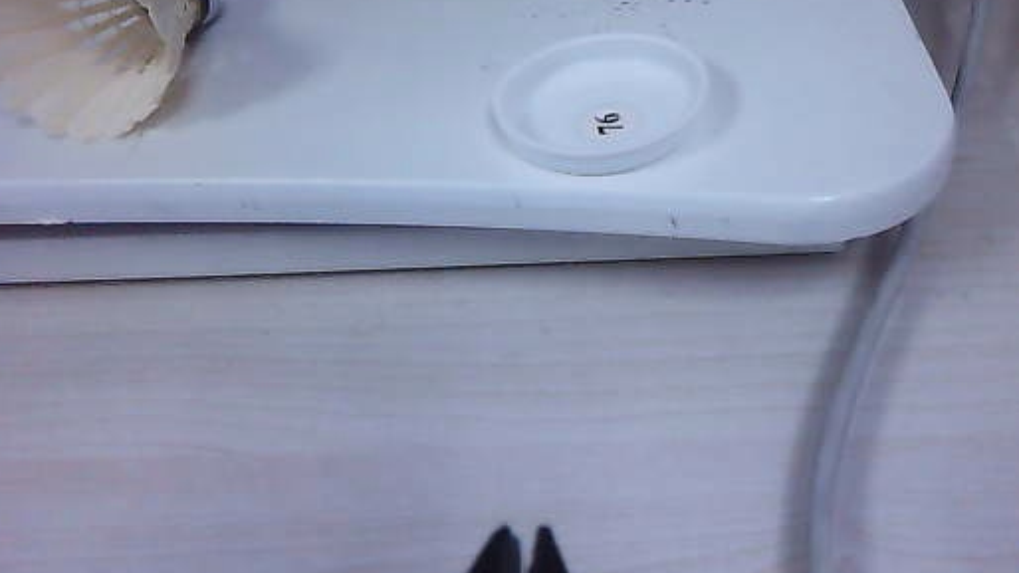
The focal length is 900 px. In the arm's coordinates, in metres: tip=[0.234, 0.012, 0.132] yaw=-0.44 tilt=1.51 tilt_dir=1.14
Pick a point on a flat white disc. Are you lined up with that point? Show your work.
Flat white disc: at (603, 104)
Going straight down, the gripper lands: below the picture
Error right in the picture ≈ -0.003 m
Error up in the picture ≈ 0.194 m
Picture right, in the arm's axes = (cos(yaw), sin(yaw)) = (cos(-0.44), sin(-0.44)) = (0.905, -0.426)
Picture up, in the arm's axes = (-sin(yaw), cos(yaw)) = (0.426, 0.905)
Move = error right × picture right + error up × picture up = -0.003 × (0.905, -0.426) + 0.194 × (0.426, 0.905) = (0.080, 0.177) m
Target = tip + move = (0.234, 0.012) + (0.080, 0.177) = (0.314, 0.189) m
Length of the move = √(0.080² + 0.177²) = 0.194 m
Lined up (within 0.02 m)? 0.194 ≥ 0.02, so no
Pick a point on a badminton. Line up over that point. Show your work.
Badminton: at (78, 36)
Going straight down, the gripper lands: below the picture
Error right in the picture ≈ -0.173 m
Error up in the picture ≈ 0.209 m
Picture right, in the arm's axes = (cos(yaw), sin(yaw)) = (cos(-0.44), sin(-0.44)) = (0.905, -0.426)
Picture up, in the arm's axes = (-sin(yaw), cos(yaw)) = (0.426, 0.905)
Move = error right × picture right + error up × picture up = -0.173 × (0.905, -0.426) + 0.209 × (0.426, 0.905) = (-0.068, 0.263) m
Target = tip + move = (0.234, 0.012) + (-0.068, 0.263) = (0.166, 0.275) m
Length of the move = √((-0.068)² + 0.263²) = 0.272 m
Lined up before the move (within 0.02 m)? 0.272 ≥ 0.02, so no
